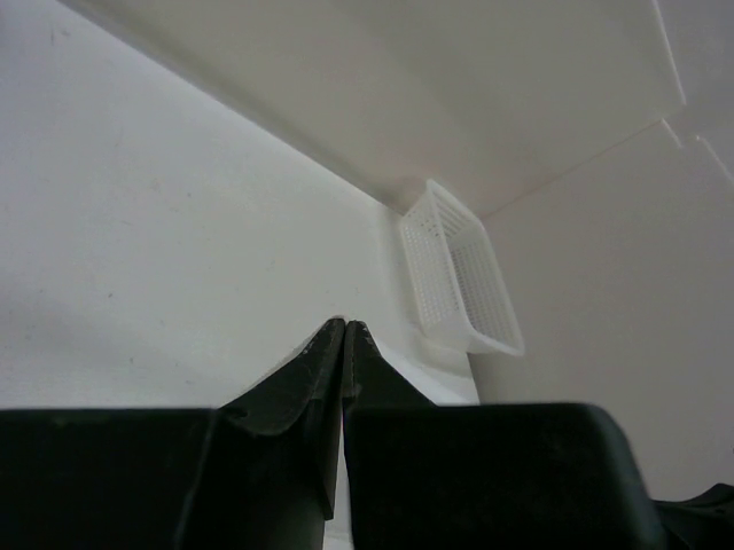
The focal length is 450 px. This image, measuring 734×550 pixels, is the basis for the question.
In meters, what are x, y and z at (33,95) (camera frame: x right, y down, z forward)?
(-0.323, -0.185, 0.439)

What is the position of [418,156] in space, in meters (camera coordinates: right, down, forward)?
(0.114, -0.238, 0.852)

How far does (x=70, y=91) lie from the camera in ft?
1.552

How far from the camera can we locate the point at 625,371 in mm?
777

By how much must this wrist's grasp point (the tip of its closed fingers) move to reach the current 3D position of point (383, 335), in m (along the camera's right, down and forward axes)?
(0.045, 0.070, 0.575)

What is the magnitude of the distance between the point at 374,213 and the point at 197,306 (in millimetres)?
471

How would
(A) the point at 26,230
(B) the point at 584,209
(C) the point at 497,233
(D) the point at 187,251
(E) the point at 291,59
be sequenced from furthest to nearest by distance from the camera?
(C) the point at 497,233 → (B) the point at 584,209 → (E) the point at 291,59 → (D) the point at 187,251 → (A) the point at 26,230

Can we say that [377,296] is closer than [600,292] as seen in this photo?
Yes

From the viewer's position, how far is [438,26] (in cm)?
62.4

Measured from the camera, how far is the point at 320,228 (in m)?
0.717

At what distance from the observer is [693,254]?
751mm

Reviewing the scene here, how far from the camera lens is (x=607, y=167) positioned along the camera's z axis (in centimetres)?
88.9

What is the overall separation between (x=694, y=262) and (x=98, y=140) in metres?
0.898

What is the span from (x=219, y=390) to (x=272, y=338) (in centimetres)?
10.1

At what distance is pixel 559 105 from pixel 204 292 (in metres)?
0.676

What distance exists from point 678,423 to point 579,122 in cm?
54.3

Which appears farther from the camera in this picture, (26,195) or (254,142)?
(254,142)

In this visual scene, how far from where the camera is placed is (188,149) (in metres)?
0.568

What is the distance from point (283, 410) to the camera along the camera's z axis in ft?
0.248

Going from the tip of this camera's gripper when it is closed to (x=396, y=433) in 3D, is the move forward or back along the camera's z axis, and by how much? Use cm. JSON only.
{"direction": "back", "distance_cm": 11.7}

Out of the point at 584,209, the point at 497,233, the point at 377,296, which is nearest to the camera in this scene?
the point at 377,296

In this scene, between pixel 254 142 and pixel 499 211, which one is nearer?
pixel 254 142

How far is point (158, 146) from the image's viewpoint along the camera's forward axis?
53.4 centimetres

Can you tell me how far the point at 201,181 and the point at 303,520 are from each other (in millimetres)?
553

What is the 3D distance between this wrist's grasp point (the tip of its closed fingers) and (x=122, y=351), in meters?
0.330

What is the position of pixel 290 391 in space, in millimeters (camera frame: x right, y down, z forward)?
(-13, 21, 86)

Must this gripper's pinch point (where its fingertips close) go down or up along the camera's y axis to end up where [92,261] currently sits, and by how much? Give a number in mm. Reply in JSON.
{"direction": "up", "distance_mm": 35}
